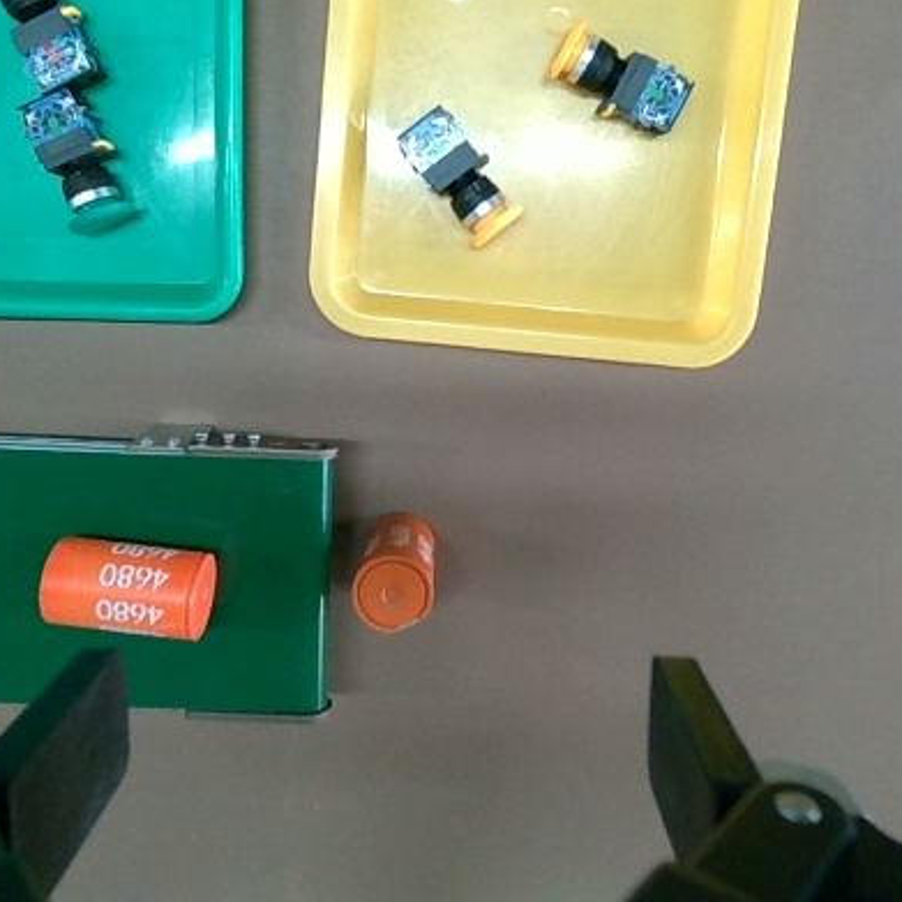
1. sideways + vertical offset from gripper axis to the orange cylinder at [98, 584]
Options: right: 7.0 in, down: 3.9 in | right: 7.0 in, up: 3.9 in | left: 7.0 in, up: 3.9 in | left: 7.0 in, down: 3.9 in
left: 7.0 in, down: 3.9 in
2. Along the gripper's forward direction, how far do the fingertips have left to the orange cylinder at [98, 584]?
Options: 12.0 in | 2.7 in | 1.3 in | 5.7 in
12.0 in
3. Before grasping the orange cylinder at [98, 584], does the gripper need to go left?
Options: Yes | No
Yes
